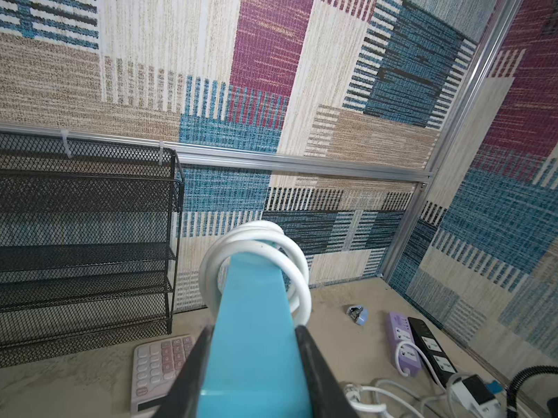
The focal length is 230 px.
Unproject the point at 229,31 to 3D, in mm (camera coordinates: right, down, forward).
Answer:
(-78, -259, 352)

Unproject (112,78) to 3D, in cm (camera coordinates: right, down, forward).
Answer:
(-23.1, -16.9, 29.7)

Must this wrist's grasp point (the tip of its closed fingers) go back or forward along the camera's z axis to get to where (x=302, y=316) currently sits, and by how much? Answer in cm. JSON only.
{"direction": "forward", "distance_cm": 5.8}

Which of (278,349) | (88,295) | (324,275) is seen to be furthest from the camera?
(324,275)

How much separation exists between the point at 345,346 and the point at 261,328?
0.598m

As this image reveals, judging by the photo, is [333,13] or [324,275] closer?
[333,13]

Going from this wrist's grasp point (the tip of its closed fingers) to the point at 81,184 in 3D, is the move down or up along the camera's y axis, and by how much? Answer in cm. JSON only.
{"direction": "up", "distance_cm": 8.2}

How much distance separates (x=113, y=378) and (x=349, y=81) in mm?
725

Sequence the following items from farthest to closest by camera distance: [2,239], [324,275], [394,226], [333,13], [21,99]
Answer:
[394,226]
[324,275]
[333,13]
[2,239]
[21,99]

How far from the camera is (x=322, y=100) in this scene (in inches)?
20.13

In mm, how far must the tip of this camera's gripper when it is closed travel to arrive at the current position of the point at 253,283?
32

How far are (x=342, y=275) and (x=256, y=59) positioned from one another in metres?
0.683

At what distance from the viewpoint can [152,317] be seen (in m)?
0.488

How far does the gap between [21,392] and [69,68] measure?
47.9 cm

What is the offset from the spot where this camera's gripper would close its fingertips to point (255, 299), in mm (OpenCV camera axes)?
(-2, -8, 15)

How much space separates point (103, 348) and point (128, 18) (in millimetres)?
538

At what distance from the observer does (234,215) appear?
52.4 cm

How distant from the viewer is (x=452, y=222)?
0.777 meters

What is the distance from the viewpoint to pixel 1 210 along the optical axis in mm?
287

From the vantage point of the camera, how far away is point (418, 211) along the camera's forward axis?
84.9 cm

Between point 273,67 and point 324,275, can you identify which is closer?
point 273,67

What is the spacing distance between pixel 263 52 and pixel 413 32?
0.389 m

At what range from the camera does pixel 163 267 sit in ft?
1.511

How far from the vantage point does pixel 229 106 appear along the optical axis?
0.406 meters

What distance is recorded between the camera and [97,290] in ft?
1.323

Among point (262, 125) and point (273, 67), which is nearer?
point (273, 67)

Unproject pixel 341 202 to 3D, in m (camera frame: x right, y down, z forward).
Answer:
(0.172, -0.017, 0.683)
